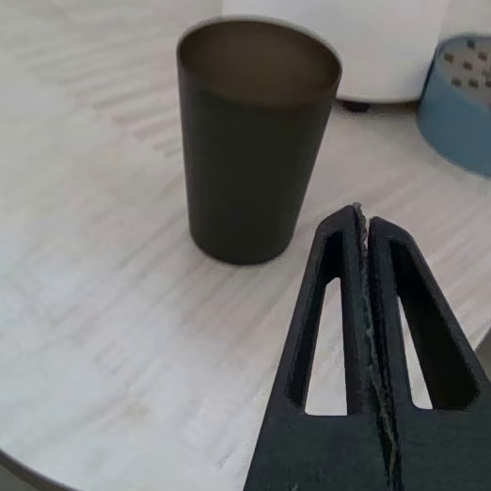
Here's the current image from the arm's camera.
Q: What is the real-world size of the black cup at (261, 71) at its longest, in centimetres?
A: At full length, the black cup at (261, 71) measures close to 13.6 cm.
Q: Find the true width of the black cup at (261, 71). Give it in centimetres.
A: The estimated width of the black cup at (261, 71) is 7.1 cm.
Q: How far off is the black cup at (261, 71) from whoever took this picture, in centimetres?
A: Looking through the camera, the black cup at (261, 71) is about 32.7 cm away.
